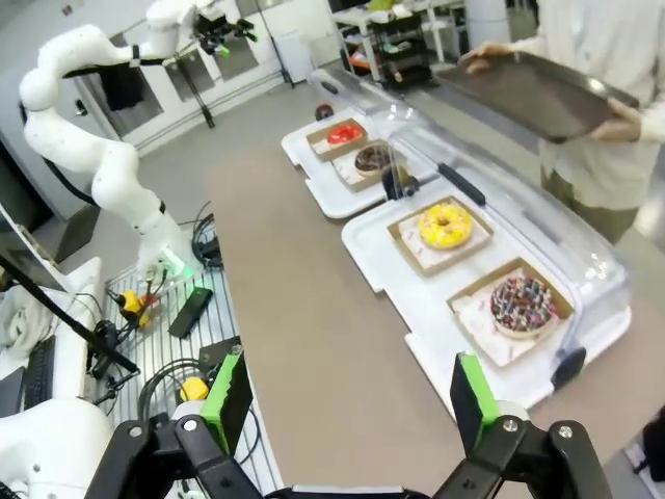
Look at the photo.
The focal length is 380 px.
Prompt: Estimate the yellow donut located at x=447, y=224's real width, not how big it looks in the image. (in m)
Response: 0.093

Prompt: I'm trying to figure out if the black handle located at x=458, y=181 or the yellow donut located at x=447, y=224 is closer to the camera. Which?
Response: black handle

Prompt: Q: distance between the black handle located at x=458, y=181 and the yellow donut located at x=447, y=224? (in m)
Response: 0.217

